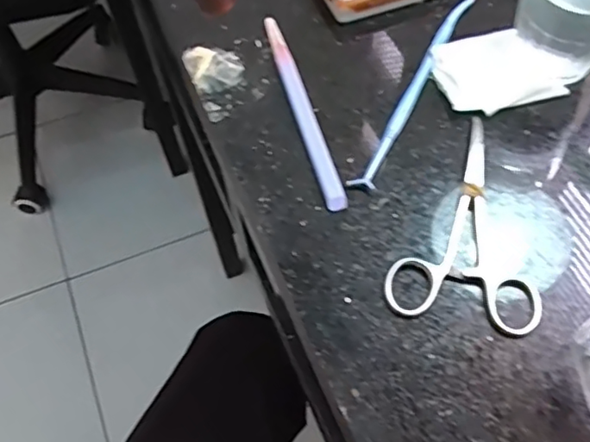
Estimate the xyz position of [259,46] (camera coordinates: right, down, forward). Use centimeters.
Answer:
(-2.1, -10.5, 36.1)

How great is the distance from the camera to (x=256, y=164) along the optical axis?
31.7 cm

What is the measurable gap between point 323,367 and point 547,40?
0.678 ft

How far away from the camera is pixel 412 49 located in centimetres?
35.1

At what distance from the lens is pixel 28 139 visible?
1.24 metres

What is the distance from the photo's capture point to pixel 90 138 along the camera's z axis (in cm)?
138.8

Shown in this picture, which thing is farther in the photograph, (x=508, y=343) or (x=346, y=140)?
(x=346, y=140)

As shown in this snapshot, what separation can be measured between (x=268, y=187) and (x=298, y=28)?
120mm

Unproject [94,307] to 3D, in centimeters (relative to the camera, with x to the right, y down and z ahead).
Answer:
(-40.8, 17.7, 122.4)

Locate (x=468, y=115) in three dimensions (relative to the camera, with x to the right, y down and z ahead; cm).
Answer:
(9.6, -5.8, 32.4)

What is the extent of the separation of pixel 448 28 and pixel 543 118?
8.3 centimetres

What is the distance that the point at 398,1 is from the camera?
14.61 inches

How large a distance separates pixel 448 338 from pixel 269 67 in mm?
188

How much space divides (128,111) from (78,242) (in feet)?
1.24

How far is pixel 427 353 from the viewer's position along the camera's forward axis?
0.26 metres

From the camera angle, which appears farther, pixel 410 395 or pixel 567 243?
pixel 567 243

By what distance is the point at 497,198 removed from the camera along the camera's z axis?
29.5 centimetres

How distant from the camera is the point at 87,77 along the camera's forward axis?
1279 millimetres

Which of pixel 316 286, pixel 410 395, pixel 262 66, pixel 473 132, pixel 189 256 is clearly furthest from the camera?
pixel 189 256

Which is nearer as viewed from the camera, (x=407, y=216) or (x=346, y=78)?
(x=407, y=216)

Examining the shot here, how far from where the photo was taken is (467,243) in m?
0.28

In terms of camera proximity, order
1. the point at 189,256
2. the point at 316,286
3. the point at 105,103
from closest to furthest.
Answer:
the point at 316,286, the point at 189,256, the point at 105,103

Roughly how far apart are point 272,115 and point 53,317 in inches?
40.19
